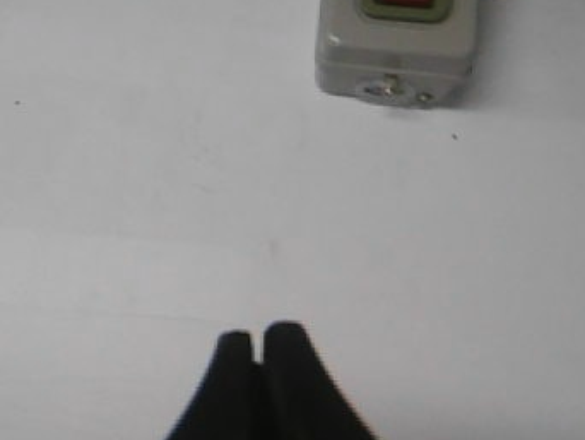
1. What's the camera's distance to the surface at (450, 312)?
It's about 33.4 cm away.
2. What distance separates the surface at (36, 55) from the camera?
The depth is 34.8 cm.
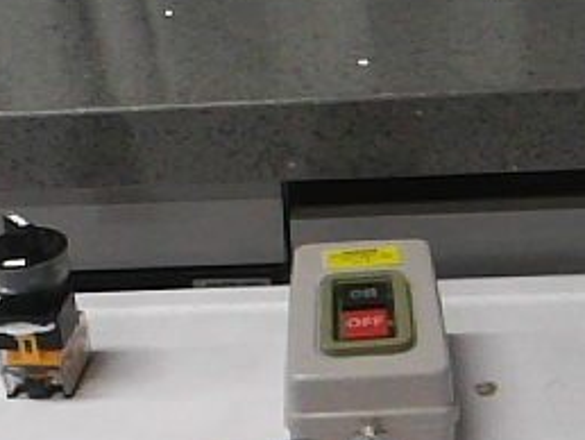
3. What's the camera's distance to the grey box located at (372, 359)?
It's about 38.3 cm away.
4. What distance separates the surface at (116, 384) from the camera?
The depth is 47.0 cm.
